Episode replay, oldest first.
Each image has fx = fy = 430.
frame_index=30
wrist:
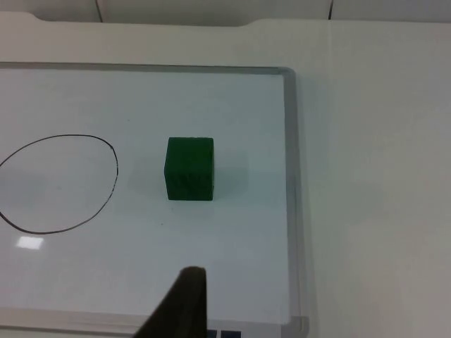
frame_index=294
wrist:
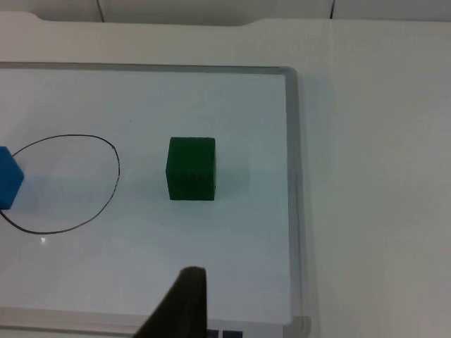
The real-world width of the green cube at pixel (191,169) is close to 2.0 in.
